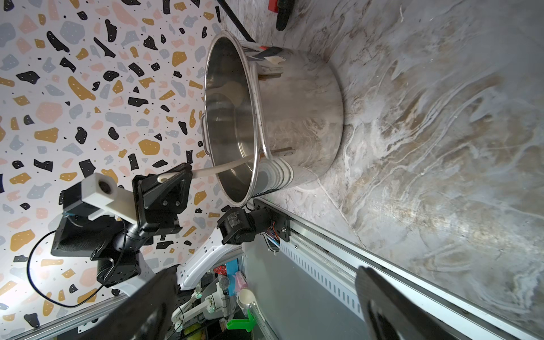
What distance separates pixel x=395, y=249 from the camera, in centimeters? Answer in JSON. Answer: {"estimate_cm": 27.2}
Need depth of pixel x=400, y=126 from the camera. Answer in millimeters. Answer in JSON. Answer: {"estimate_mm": 244}
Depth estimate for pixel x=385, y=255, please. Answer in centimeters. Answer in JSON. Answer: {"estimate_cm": 28.7}
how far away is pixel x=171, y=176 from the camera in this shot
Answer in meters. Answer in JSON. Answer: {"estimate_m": 0.291}
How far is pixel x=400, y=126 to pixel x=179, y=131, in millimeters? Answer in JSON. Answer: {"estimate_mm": 707}
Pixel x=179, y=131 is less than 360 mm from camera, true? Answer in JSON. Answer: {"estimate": false}
